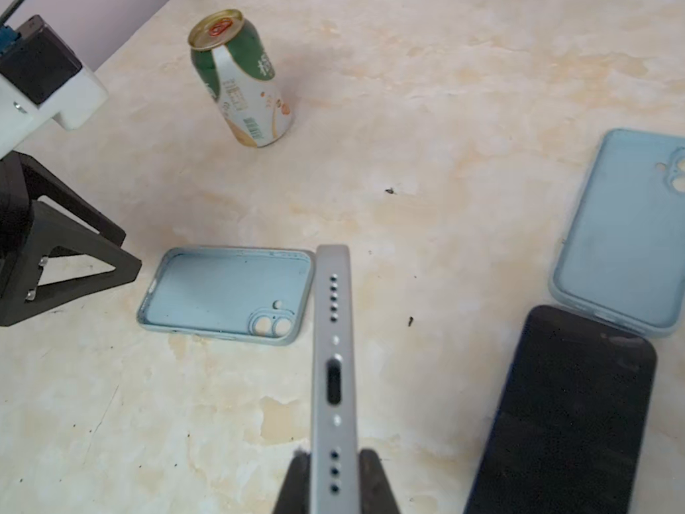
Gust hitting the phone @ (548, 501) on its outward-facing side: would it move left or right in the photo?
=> left
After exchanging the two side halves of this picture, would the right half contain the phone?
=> no
